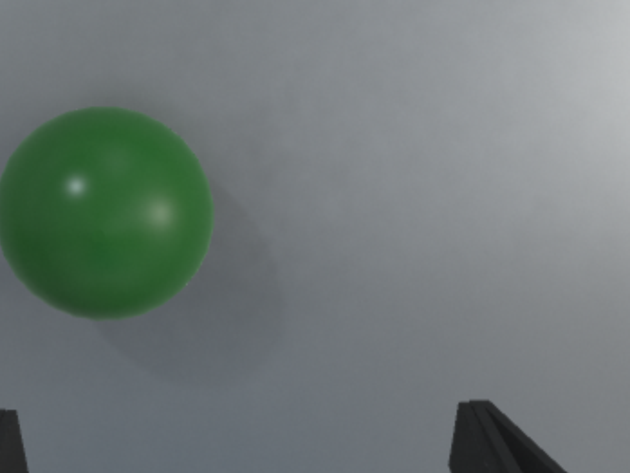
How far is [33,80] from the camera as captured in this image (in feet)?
0.666

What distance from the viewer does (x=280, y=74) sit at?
0.714 ft

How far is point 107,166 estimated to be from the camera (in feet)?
0.532

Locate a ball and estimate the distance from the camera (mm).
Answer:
(103,213), 160 mm

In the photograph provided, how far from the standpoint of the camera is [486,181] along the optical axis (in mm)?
238

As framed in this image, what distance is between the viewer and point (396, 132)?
22.9cm

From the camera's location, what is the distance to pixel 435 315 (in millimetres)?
245

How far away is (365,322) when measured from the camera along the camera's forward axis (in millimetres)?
240
